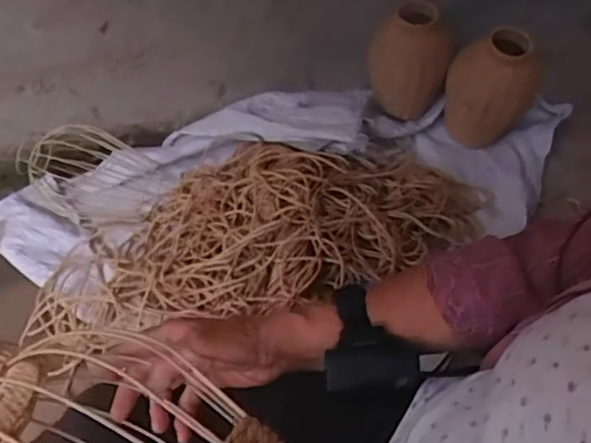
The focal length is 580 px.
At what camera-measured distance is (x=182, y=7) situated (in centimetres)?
119.7

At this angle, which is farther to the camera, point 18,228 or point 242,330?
point 18,228

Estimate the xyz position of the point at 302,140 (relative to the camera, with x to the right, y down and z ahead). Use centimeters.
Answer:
(1.5, -17.0, 121.7)

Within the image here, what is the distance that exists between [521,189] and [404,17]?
0.454m

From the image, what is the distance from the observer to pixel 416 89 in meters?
1.316

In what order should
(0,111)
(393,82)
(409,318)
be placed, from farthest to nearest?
1. (393,82)
2. (0,111)
3. (409,318)

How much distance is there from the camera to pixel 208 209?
1.152 meters

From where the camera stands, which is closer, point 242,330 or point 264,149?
point 242,330

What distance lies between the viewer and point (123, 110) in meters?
1.248

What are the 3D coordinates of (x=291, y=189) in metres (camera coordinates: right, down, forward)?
(-0.009, -0.062, 1.122)

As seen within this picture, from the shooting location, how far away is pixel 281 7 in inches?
56.56

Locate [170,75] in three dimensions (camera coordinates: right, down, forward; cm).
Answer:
(-26.4, -30.8, 123.3)

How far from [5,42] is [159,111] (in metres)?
0.336

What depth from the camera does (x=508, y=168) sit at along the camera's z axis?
1286 mm

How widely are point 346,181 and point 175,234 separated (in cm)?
35.5

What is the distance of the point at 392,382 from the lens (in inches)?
17.24

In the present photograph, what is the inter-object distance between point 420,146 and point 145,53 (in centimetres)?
62.7

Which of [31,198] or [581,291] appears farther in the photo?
[31,198]

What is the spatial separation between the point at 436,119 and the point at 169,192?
64.0cm

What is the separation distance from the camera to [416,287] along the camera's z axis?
1.518 feet

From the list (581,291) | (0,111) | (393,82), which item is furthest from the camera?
(393,82)

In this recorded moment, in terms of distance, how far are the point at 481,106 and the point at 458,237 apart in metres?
0.308

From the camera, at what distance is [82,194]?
4.198ft
